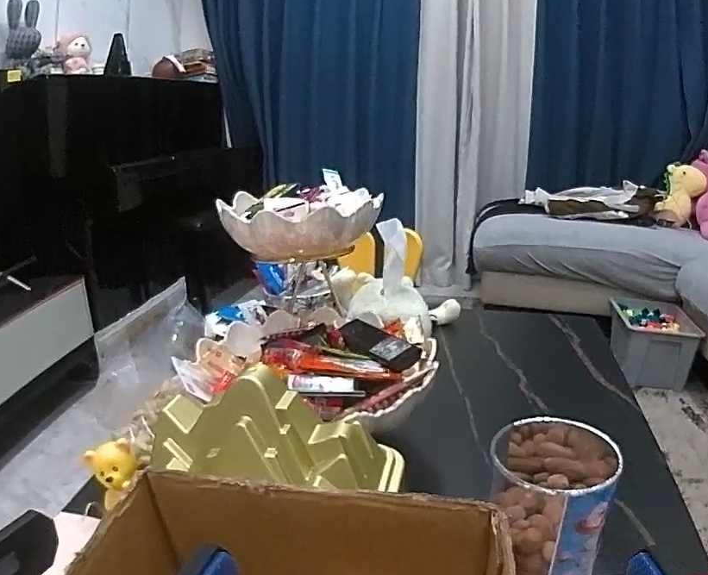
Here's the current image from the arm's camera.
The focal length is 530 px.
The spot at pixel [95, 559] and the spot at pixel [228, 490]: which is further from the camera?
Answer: The spot at pixel [228, 490].
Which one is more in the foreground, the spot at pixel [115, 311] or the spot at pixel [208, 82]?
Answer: The spot at pixel [115, 311].
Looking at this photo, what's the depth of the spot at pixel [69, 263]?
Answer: 1.70 metres.
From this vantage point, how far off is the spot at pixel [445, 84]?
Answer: 2.43 metres.
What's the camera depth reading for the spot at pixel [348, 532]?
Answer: 0.29 metres.
